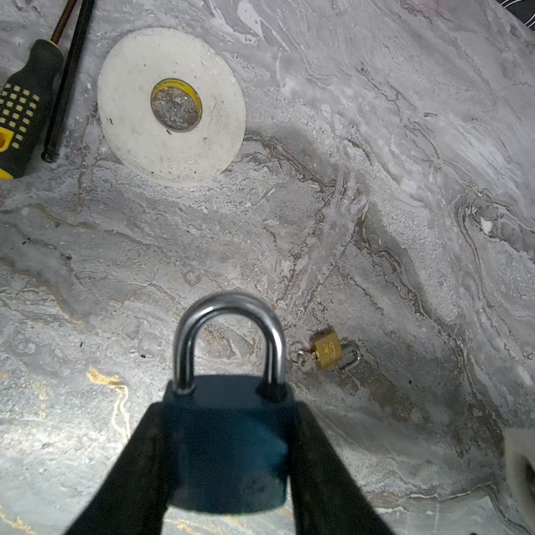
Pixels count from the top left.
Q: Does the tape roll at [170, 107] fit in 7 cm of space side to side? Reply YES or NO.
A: NO
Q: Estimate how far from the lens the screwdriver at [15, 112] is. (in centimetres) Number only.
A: 18.6
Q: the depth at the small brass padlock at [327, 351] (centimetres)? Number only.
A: 26.4
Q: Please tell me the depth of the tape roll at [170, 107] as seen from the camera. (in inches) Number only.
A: 9.6
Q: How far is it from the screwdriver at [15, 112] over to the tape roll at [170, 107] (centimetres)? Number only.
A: 10.6
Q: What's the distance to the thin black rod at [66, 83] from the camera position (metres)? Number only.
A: 0.215
